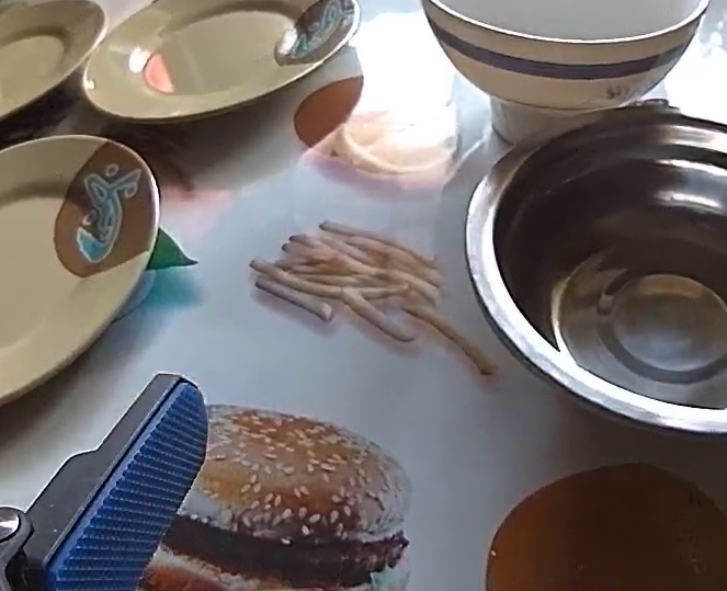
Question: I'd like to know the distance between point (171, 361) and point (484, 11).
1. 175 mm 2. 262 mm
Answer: 1. 175 mm

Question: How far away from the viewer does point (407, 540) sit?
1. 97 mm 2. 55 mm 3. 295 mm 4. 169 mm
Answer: 4. 169 mm

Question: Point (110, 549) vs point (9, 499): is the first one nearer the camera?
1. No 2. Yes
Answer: 2. Yes

